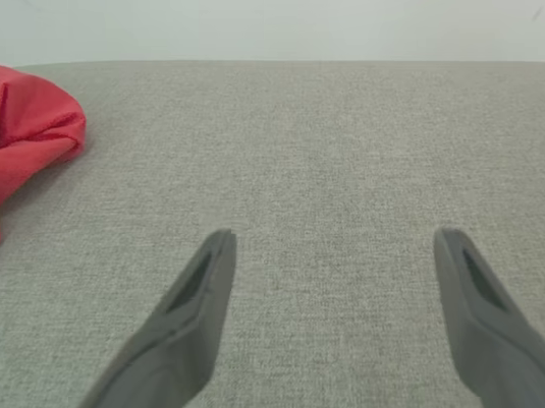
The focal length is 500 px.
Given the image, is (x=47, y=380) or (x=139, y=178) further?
(x=139, y=178)

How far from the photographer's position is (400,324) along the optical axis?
186mm

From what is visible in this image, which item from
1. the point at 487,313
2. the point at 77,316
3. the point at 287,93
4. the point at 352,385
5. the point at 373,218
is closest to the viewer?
the point at 487,313

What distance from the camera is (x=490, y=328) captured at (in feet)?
0.245

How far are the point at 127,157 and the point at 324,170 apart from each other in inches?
4.51

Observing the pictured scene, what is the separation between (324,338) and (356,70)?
266 mm

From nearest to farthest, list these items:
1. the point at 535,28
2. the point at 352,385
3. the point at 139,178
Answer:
the point at 352,385
the point at 139,178
the point at 535,28

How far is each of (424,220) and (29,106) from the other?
222 mm

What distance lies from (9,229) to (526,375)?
24.7cm

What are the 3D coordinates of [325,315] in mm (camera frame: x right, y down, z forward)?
(21, 44, 193)

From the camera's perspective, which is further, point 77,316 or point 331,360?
point 77,316

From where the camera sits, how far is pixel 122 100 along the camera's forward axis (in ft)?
1.195

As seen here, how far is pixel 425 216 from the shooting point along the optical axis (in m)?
0.230

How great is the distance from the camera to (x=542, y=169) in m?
0.256

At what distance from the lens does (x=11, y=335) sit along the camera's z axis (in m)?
0.201

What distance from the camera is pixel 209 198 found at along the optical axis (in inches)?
10.07

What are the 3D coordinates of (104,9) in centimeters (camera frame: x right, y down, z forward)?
(-19.2, -22.5, 60.5)

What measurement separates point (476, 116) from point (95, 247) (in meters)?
0.240

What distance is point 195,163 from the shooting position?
0.932 ft

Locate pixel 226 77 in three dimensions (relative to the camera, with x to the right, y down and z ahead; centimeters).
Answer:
(-3.4, -9.8, 39.5)

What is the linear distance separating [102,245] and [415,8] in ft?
1.581

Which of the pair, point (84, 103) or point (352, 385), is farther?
point (84, 103)

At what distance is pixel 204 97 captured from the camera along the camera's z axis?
1.182ft
